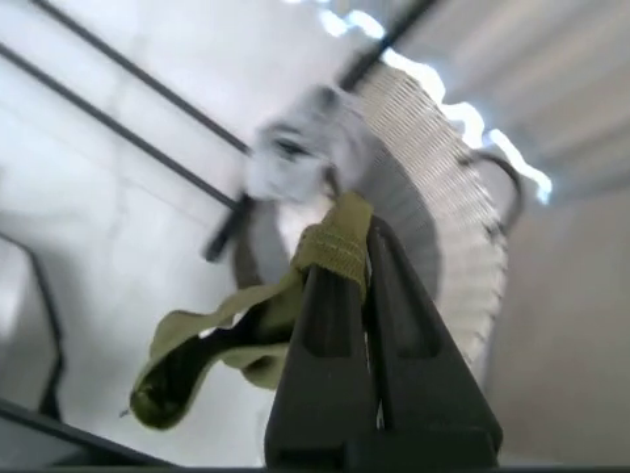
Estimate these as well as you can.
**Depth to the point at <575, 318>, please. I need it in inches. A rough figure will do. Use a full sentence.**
The point at <575, 318> lies at roughly 43 in from the camera.

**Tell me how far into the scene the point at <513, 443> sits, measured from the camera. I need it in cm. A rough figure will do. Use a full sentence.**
Measured from the camera, the point at <513, 443> is 105 cm away.

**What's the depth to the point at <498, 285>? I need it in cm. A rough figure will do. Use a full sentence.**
The point at <498, 285> sits 67 cm from the camera.

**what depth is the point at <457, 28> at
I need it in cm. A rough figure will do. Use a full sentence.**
In this image, the depth of the point at <457, 28> is roughly 120 cm.

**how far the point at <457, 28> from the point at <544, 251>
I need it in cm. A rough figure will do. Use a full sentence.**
The vector from the point at <457, 28> to the point at <544, 251> has a length of 71 cm.

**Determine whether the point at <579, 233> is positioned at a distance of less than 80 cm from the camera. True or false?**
False

